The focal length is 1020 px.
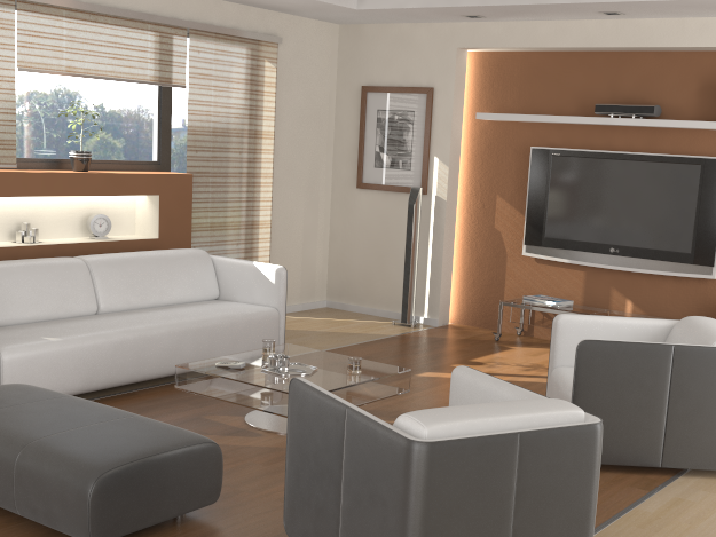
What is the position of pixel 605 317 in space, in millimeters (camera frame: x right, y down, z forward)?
(1344, 267, 5464)

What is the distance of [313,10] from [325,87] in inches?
36.8

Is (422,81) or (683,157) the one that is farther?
(422,81)

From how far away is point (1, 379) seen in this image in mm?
5209

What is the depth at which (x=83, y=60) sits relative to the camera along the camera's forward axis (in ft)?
22.8

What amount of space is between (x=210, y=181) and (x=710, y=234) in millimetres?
3798

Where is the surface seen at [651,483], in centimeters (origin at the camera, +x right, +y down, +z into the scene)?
(139, 102, 473)

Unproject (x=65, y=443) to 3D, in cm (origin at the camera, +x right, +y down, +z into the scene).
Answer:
(-109, 66, 382)

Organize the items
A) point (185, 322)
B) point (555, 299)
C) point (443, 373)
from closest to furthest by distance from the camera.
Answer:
1. point (185, 322)
2. point (443, 373)
3. point (555, 299)

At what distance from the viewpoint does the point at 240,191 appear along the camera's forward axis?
27.1 ft

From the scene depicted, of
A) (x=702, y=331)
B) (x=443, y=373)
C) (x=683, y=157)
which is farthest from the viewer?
(x=683, y=157)

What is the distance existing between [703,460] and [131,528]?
2732 millimetres

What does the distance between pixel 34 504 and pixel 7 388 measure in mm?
977

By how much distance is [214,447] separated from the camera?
4.02 m

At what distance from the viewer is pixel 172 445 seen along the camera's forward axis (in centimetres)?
387

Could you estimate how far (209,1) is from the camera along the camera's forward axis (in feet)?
25.6

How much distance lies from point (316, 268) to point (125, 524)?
221 inches

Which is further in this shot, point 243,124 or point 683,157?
point 243,124

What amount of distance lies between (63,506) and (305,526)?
862 millimetres

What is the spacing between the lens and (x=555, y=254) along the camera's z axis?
26.7 ft

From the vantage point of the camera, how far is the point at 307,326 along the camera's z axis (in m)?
8.30

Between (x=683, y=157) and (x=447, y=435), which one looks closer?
(x=447, y=435)

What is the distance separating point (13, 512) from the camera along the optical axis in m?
3.86
